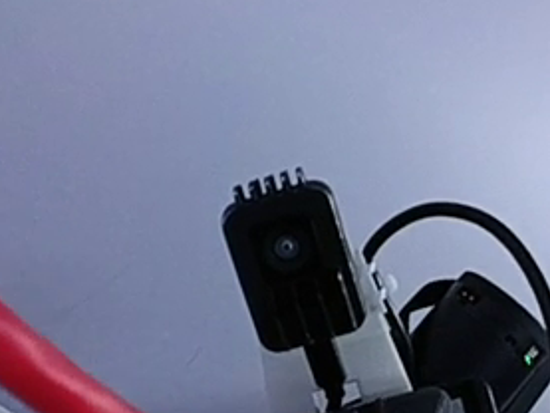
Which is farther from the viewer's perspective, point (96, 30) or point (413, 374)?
point (96, 30)

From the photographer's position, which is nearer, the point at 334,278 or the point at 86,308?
the point at 334,278

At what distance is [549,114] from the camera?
0.67m

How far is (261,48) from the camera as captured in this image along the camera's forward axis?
66.5cm

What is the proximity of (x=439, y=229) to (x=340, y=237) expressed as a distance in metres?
0.48

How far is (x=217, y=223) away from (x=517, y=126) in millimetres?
324

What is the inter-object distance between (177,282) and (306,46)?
266 mm

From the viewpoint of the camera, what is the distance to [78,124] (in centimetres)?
65.8

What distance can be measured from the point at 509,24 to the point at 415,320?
1.509 feet

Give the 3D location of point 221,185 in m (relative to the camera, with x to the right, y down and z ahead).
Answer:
(-0.052, -0.020, 0.662)

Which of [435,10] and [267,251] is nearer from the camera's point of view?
[267,251]

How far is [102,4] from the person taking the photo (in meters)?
0.66

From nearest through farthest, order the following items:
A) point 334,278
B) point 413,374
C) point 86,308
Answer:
point 334,278 < point 413,374 < point 86,308

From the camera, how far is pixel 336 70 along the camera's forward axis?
26.25 inches

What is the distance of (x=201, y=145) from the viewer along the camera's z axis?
26.06 inches

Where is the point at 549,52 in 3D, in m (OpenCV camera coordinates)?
(0.291, -0.169, 0.675)

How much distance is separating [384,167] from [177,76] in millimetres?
225

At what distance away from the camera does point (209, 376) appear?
661 millimetres

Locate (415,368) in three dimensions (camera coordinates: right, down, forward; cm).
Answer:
(6.0, 6.9, 27.9)

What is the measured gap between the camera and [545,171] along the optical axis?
2.205 feet

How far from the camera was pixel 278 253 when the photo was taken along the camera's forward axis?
0.21 m

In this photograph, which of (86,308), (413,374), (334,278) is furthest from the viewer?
(86,308)

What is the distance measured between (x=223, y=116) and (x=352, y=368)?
474mm
